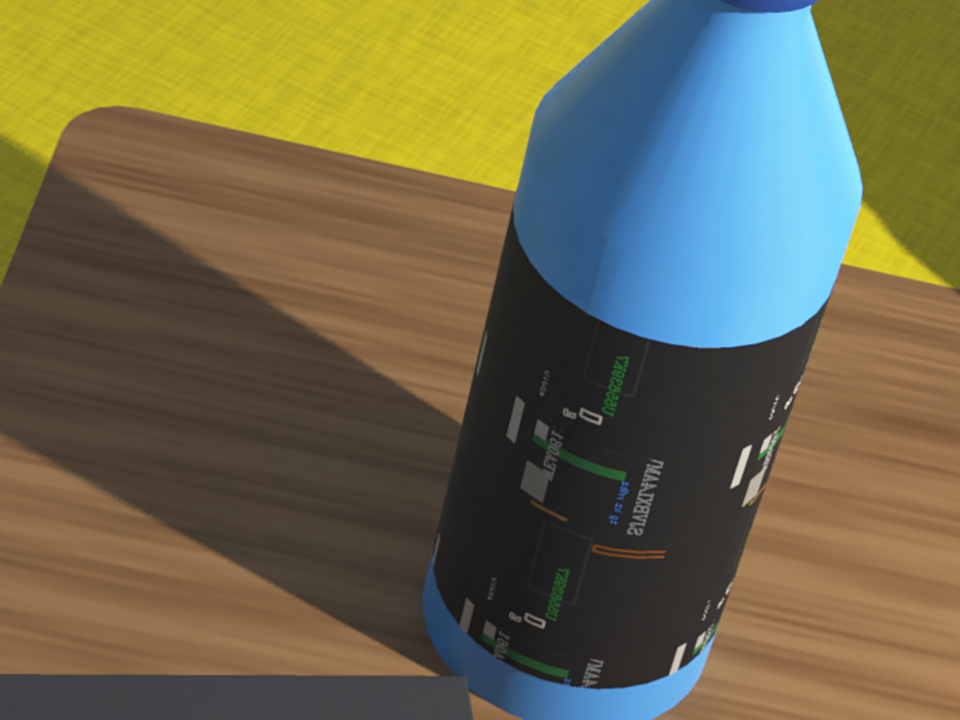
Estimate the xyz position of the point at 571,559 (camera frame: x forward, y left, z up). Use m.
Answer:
(0.622, -0.020, -0.043)

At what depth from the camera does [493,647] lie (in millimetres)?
649

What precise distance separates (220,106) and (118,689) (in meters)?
0.24

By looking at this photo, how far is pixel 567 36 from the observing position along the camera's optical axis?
848mm

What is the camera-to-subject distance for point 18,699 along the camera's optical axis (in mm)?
591

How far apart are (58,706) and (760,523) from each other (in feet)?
0.66

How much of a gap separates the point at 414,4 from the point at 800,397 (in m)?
0.18

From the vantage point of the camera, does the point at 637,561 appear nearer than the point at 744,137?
No

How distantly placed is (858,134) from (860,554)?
0.550 ft

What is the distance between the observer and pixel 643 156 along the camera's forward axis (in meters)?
0.56

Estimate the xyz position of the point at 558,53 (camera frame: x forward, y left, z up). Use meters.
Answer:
(0.842, -0.023, 0.089)

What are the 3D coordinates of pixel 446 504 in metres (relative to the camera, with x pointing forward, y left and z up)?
(0.654, 0.008, -0.032)

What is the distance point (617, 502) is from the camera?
608 millimetres

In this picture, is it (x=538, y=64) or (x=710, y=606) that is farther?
(x=538, y=64)

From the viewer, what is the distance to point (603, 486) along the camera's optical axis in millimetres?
605

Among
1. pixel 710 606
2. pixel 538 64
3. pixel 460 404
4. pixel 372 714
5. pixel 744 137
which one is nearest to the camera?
pixel 744 137

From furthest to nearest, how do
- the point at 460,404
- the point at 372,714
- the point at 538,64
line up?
1. the point at 538,64
2. the point at 460,404
3. the point at 372,714

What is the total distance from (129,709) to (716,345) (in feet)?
0.46

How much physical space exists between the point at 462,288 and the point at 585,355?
178mm

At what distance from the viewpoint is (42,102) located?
787mm

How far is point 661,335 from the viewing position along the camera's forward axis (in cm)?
57.5

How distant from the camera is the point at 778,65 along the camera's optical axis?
1.820ft

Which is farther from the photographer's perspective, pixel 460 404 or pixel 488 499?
pixel 460 404
